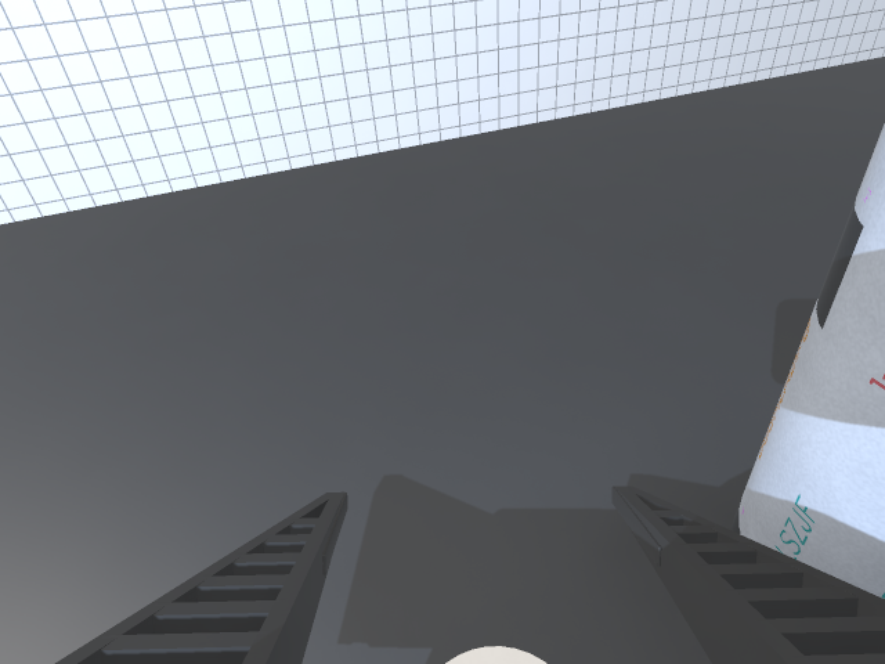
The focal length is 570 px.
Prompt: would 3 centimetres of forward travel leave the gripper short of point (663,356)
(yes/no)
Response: Yes.

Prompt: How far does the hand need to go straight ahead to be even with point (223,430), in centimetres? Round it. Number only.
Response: 5

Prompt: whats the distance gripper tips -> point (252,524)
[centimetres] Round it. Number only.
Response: 7

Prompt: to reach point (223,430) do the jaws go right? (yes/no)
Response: No.

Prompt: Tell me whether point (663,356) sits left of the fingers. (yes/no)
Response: No.

